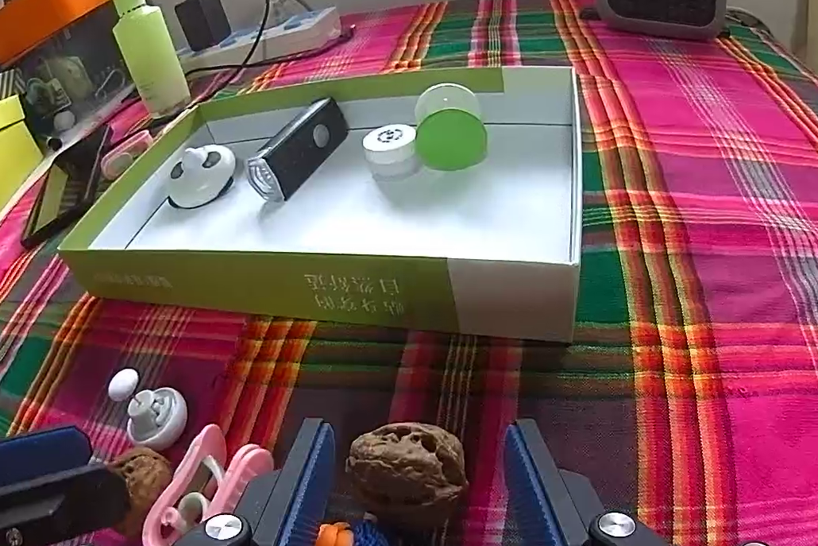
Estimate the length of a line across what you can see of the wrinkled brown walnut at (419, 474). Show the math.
Physical size: about 2.8 cm
Opposite edges: (350, 480), (464, 471)
Apparent size = sqrt((464 - 350)^2 + (480 - 471)^2) = 114 px
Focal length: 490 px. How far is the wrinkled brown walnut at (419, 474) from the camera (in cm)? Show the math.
Depth = focal length * physical size / apparent size = 490 * 2.8 / 114 = 12.0 cm
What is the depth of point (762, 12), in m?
0.437
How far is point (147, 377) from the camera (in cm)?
18.2
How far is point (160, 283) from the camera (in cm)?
19.2
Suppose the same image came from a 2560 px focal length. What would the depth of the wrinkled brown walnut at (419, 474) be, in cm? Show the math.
Depth = focal length * physical size / apparent size = 2560 * 2.8 / 114 = 62.9 cm
